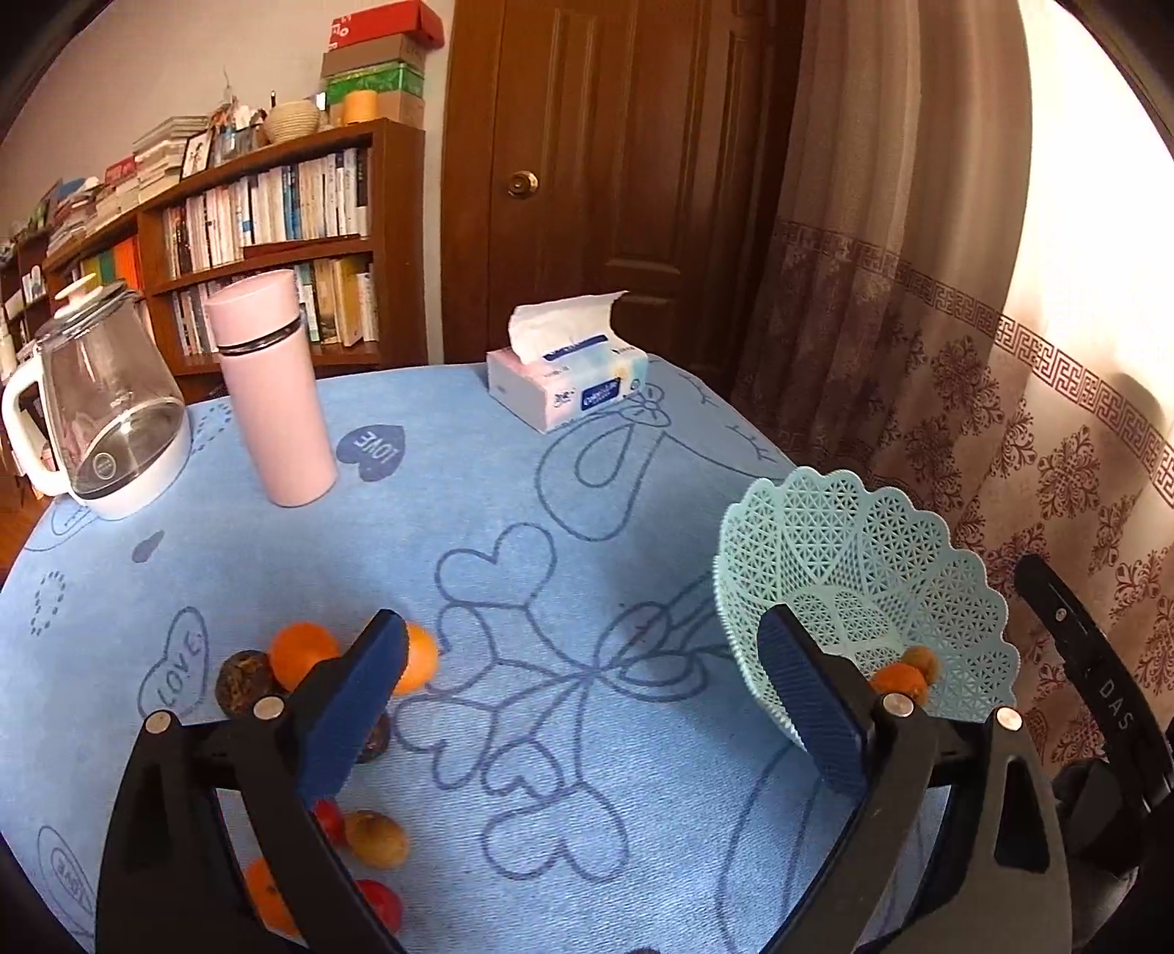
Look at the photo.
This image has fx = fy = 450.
Input: Camera's view: is leftward or rightward the way to push the tissue pack so it ends up touching the red tomato at column 336, row 823?
Output: leftward
Input: Suppose the tissue pack and the pink flask were shifted, keeping their distances from the camera, so it looked straight through both. Which would be at the back, the pink flask or the tissue pack?
Output: the tissue pack
Input: Which would a lidar pulse from the camera bounce back from sooner: the red tomato at column 336, row 823 or the tissue pack?
Output: the red tomato
Input: If the gripper always grabs whichever remaining object is closest to the camera, would it grab the pink flask earlier than the red tomato at column 336, row 823?
Output: no
Input: To help someone find the tissue pack, should I tell them to look right of the pink flask in the image?
Output: yes
Input: Taking max over x of the image's centre point and the pink flask, which would be picked, the centre or the object?
Output: the centre
